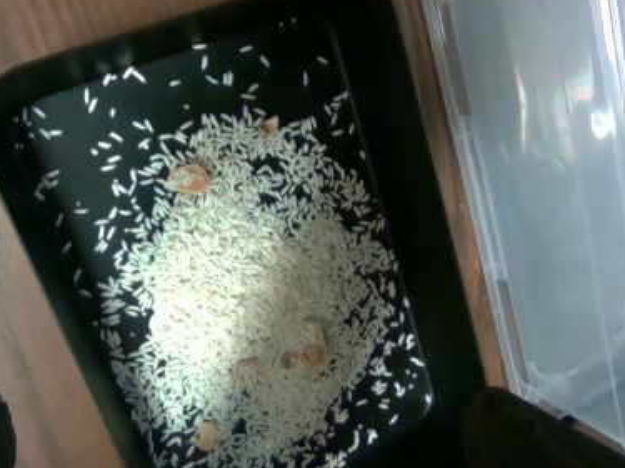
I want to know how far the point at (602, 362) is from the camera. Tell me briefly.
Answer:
Close to 40.6 cm.
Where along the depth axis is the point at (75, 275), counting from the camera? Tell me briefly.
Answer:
Roughly 24.1 cm from the viewpoint.
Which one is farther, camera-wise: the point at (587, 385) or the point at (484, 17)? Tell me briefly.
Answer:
The point at (587, 385) is further.
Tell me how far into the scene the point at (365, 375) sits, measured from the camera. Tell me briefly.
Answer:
Looks like 32.4 cm.
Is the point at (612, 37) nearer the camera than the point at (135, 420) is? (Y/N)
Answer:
N.
